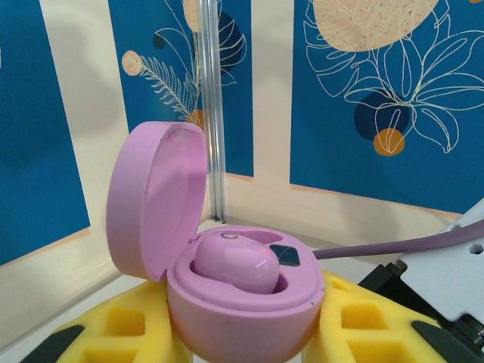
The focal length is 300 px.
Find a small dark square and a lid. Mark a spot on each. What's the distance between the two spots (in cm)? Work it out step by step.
Small dark square: at (288, 256), depth ≈ 8.3 cm
Lid: at (159, 179), depth ≈ 8.4 cm
Offset across the image ≈ 4.2 cm
Depth offset = 8.4 - 8.3 = 0.1 cm
Total distance = √(offset across the image² + depth offset²) = √(4.2² + 0.1²) = 4.2 cm
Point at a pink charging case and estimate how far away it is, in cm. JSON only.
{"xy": [228, 324], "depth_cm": 5.7}
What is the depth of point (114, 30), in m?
0.58
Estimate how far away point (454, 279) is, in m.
0.14
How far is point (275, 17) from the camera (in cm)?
69.1
